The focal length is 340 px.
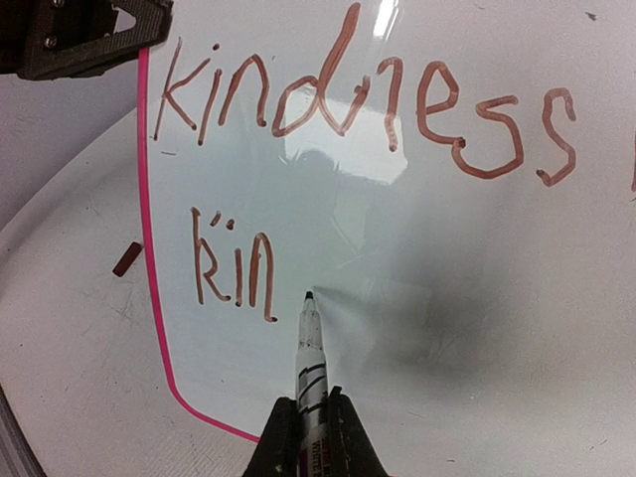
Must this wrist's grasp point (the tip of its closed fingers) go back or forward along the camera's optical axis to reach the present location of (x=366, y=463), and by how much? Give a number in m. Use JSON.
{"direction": "back", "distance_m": 0.034}

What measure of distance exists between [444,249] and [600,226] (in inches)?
2.54

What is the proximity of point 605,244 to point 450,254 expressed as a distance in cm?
6.5

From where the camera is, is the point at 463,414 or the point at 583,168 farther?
the point at 463,414

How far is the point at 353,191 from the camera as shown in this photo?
0.127 m

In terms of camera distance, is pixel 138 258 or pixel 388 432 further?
pixel 138 258

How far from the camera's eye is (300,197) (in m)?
0.134

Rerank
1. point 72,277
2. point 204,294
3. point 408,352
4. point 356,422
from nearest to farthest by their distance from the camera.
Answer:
point 356,422 → point 408,352 → point 204,294 → point 72,277

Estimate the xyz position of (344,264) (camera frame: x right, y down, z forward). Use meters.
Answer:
(0.014, 0.010, 0.138)

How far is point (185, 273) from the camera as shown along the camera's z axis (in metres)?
0.169

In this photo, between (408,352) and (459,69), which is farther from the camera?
(408,352)

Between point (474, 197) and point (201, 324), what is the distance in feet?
0.487

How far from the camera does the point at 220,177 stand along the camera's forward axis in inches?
5.65

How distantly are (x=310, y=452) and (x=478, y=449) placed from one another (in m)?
0.140

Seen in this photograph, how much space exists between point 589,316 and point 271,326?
0.478ft

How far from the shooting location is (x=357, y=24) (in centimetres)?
10.5

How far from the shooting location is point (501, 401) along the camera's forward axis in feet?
0.439

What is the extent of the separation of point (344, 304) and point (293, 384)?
0.195 ft

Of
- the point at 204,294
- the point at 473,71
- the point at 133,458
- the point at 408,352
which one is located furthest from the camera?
the point at 133,458

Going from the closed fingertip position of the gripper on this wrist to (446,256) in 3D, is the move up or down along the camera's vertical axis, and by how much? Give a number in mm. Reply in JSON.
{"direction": "up", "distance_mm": 44}

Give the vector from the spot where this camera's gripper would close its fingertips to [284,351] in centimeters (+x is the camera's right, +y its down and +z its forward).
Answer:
(-1.5, 0.4, 7.0)

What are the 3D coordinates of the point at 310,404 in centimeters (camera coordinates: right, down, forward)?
(0.0, 4.4, 8.4)

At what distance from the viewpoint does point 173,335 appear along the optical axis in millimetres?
189

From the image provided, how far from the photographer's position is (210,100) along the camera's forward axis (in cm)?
13.3

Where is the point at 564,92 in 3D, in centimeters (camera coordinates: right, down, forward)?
(8.8, -5.1, 8.8)

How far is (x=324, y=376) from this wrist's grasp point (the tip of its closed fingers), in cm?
1.1

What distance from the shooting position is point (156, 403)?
244mm
